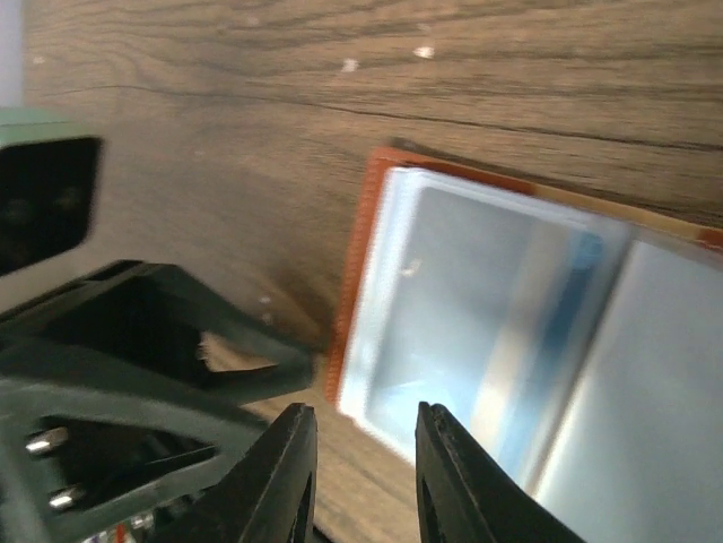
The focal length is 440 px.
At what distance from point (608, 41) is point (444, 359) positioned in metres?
0.10

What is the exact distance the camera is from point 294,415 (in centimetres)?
8.4

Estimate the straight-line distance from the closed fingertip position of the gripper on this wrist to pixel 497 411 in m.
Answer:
0.05

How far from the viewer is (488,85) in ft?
0.43

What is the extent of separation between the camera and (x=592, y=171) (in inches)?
4.56

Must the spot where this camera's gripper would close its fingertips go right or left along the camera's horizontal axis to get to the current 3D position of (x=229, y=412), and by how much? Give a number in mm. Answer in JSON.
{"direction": "left", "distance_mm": 39}

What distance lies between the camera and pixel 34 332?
132 mm

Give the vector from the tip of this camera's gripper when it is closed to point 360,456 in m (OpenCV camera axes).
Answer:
(-0.001, 0.040, 0.083)

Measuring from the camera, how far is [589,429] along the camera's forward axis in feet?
0.37

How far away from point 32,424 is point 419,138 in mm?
144

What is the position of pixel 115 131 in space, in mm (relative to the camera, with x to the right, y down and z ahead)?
(-171, -98, 306)

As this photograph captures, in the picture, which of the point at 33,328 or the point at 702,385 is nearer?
the point at 702,385

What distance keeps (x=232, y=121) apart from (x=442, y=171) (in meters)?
0.12

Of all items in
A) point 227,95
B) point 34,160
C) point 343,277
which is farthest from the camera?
point 227,95

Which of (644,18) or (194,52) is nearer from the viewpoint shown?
(644,18)

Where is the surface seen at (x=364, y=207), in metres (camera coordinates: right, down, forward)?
(0.002, -0.023, 0.163)

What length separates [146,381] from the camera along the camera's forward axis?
127 millimetres

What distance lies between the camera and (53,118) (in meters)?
0.13

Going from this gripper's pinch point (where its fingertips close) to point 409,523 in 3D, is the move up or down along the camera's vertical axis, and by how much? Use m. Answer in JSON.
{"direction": "down", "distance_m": 0.060}

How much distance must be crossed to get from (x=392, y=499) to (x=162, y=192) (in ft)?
0.71

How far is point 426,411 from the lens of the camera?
0.287 ft

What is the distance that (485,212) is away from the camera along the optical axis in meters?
0.12

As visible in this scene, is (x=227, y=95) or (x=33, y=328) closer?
(x=33, y=328)

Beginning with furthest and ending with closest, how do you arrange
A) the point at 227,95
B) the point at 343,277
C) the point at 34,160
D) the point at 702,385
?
the point at 227,95
the point at 343,277
the point at 34,160
the point at 702,385

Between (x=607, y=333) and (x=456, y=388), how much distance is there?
0.05 metres

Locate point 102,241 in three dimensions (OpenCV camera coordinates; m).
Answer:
(-0.197, -0.023, 0.336)

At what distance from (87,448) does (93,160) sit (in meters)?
0.09
